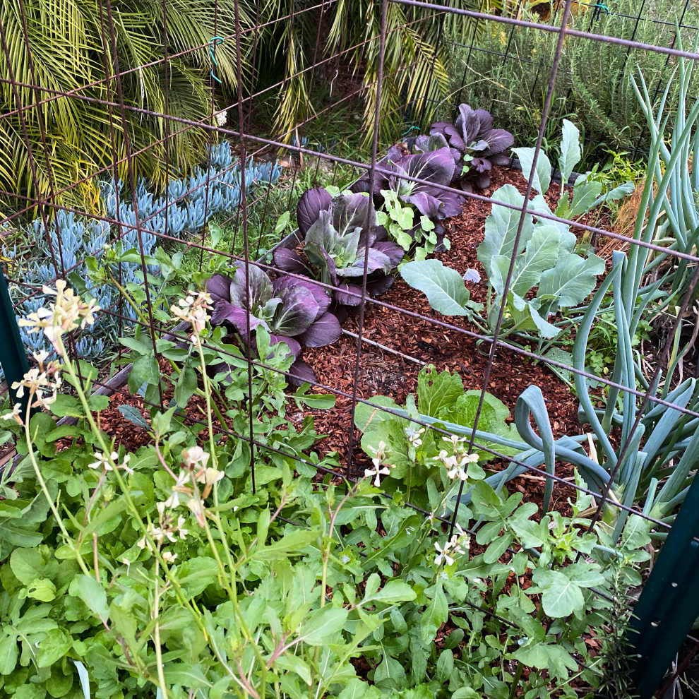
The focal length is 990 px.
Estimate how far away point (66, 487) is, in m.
1.42
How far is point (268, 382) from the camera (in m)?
1.51
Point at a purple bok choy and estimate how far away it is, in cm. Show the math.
Location: (275, 311)
Edge pixels: (207, 282), (337, 338)
Apparent size = √((337 - 207)² + (338 - 282)²) = 142 px
True size ≈ 26.2 cm
Distance = focal length · true size / apparent size = 990 · 26.2 / 142 = 182.7 cm
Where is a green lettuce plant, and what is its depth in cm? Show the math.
Location: (532, 253)
Edge pixels: (475, 320), (579, 132)
Apparent size = √((579 - 475)² + (320 - 132)²) = 215 px
True size ≈ 40.7 cm
Distance = focal length · true size / apparent size = 990 · 40.7 / 215 = 187.4 cm
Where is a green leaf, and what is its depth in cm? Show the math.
Location: (504, 228)
Edge pixels: (488, 278), (515, 189)
Apparent size = √((515 - 488)² + (278 - 189)²) = 93 px
True size ≈ 17.8 cm
Distance = focal length · true size / apparent size = 990 · 17.8 / 93 = 189.5 cm
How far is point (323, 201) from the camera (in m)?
2.09
